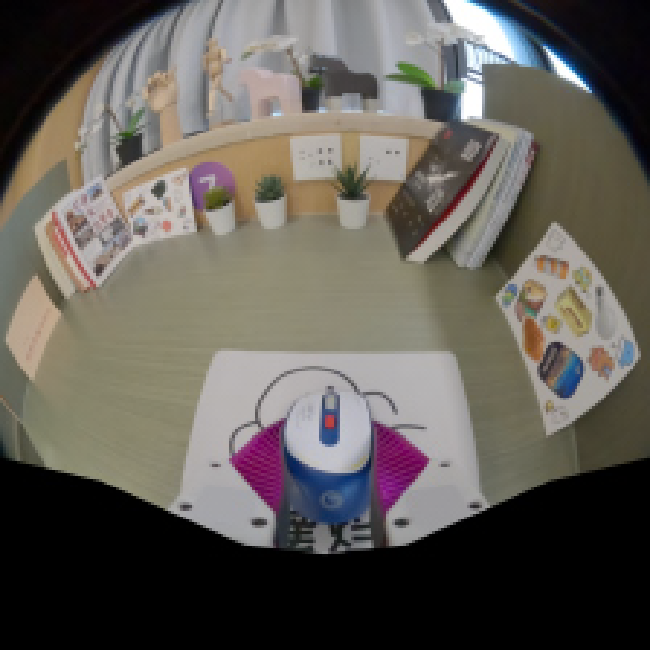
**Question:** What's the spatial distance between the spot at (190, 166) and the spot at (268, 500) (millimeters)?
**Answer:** 550mm.

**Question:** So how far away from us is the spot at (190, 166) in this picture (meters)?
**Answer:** 0.380m.

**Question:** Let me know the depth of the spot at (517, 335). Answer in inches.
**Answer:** 9.9in.

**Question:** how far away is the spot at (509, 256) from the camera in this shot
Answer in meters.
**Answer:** 0.318m.

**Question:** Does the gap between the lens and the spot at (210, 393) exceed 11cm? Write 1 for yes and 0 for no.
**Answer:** 1

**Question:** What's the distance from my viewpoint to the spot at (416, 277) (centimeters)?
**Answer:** 33.5cm.

